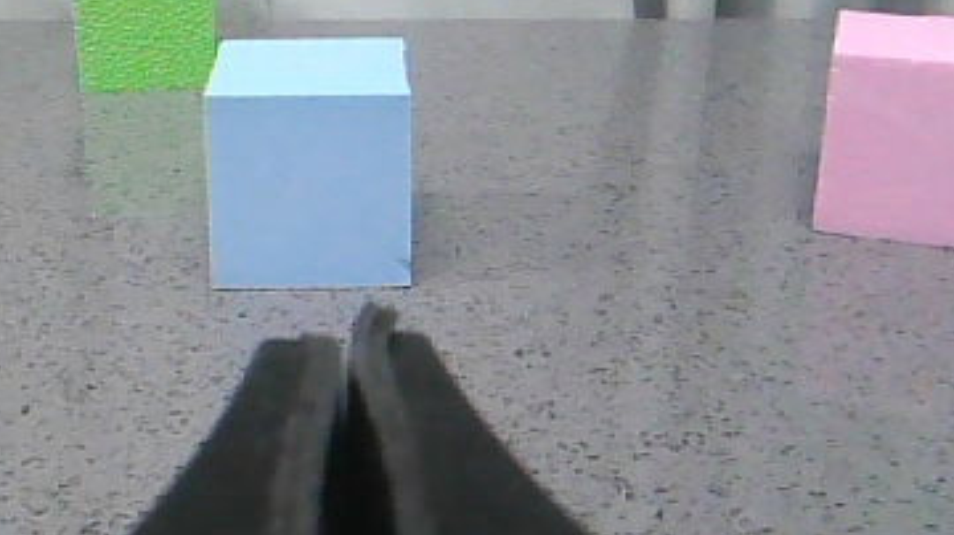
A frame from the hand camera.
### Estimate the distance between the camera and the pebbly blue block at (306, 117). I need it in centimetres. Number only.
36.9

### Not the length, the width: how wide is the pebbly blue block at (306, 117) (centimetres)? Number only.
5.7

